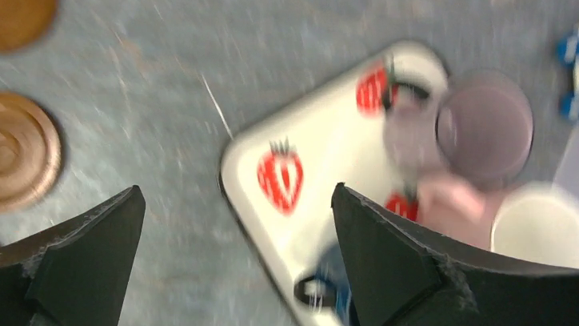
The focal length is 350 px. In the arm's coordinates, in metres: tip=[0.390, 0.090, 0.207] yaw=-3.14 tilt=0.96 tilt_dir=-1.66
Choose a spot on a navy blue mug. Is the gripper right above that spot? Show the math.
Navy blue mug: pixel (321, 290)
Where the gripper would land: (213, 185)
Offset right in the picture ≈ 0.088 m
Offset up in the picture ≈ -0.087 m
Picture right, in the arm's axes = (cos(yaw), sin(yaw)) = (cos(-3.14), sin(-3.14)) = (-1.000, -0.002)
Picture up, in the arm's axes = (-sin(yaw), cos(yaw)) = (0.002, -1.000)
Move = offset right * picture right + offset up * picture up = 0.088 * (-1.000, -0.002) + (-0.087) * (0.002, -1.000) = (-0.088, 0.087) m
Goal = tip + move = (0.390, 0.090) + (-0.088, 0.087) = (0.302, 0.177) m
Distance to move = sqrt((-0.088)^2 + 0.087^2) = 0.124 m
Lined up (within 0.02 m)? 0.124 >= 0.02, so no
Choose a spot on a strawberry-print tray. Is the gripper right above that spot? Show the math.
Strawberry-print tray: pixel (312, 149)
Where the gripper would land: (213, 185)
Offset right in the picture ≈ 0.098 m
Offset up in the picture ≈ 0.036 m
Picture right, in the arm's axes = (cos(yaw), sin(yaw)) = (cos(-3.14), sin(-3.14)) = (-1.000, -0.002)
Picture up, in the arm's axes = (-sin(yaw), cos(yaw)) = (0.002, -1.000)
Move = offset right * picture right + offset up * picture up = 0.098 * (-1.000, -0.002) + 0.036 * (0.002, -1.000) = (-0.098, -0.036) m
Goal = tip + move = (0.390, 0.090) + (-0.098, -0.036) = (0.292, 0.054) m
Distance to move = sqrt((-0.098)^2 + (-0.036)^2) = 0.104 m
Lined up (within 0.02 m)? 0.104 >= 0.02, so no
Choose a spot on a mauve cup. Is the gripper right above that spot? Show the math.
Mauve cup: pixel (489, 129)
Where the gripper would land: (213, 185)
Offset right in the picture ≈ 0.242 m
Offset up in the picture ≈ 0.051 m
Picture right, in the arm's axes = (cos(yaw), sin(yaw)) = (cos(-3.14), sin(-3.14)) = (-1.000, -0.002)
Picture up, in the arm's axes = (-sin(yaw), cos(yaw)) = (0.002, -1.000)
Move = offset right * picture right + offset up * picture up = 0.242 * (-1.000, -0.002) + 0.051 * (0.002, -1.000) = (-0.242, -0.051) m
Goal = tip + move = (0.390, 0.090) + (-0.242, -0.051) = (0.148, 0.039) m
Distance to move = sqrt((-0.242)^2 + (-0.051)^2) = 0.247 m
Lined up (within 0.02 m)? 0.247 >= 0.02, so no
